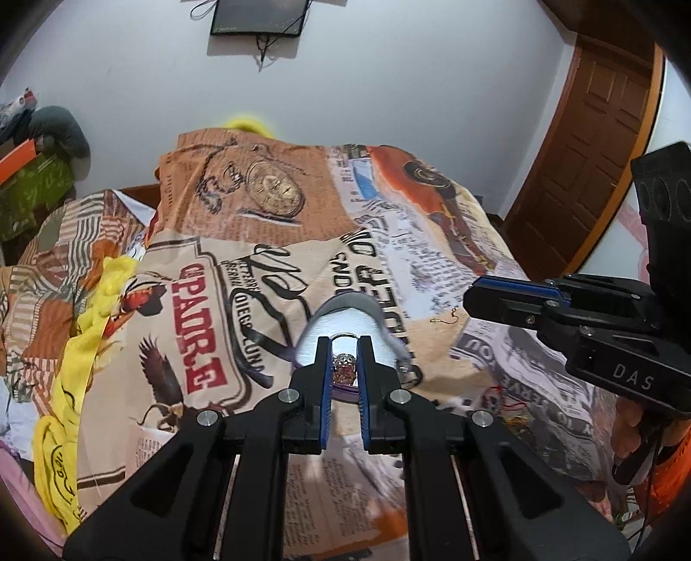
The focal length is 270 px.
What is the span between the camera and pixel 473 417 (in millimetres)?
65

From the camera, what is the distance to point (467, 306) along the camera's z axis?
130mm

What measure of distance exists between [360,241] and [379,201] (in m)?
0.22

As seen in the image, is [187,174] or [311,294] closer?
[311,294]

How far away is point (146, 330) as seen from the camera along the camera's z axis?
0.19m

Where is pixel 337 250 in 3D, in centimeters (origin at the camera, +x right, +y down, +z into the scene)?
(-1.0, -3.6, 34.2)

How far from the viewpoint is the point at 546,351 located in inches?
11.03

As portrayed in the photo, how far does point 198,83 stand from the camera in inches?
32.28

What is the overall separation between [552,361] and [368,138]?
4.533 feet

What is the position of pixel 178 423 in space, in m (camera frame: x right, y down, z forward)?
(-0.132, 0.115, 0.155)

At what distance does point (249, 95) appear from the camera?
3.159ft

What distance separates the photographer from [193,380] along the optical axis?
179 mm

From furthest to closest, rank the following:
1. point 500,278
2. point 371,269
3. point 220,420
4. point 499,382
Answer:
point 371,269 → point 499,382 → point 500,278 → point 220,420

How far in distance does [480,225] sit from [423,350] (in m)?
0.48

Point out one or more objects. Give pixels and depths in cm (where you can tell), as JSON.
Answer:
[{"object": "printed newspaper-pattern bedspread", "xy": [268, 268], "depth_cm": 32.0}, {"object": "wooden door", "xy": [595, 151]}, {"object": "loose earring hook", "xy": [455, 321], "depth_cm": 27.7}]

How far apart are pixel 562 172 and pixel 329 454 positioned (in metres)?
2.20

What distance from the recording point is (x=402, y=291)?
1.025 feet

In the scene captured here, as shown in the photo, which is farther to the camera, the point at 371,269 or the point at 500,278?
the point at 371,269
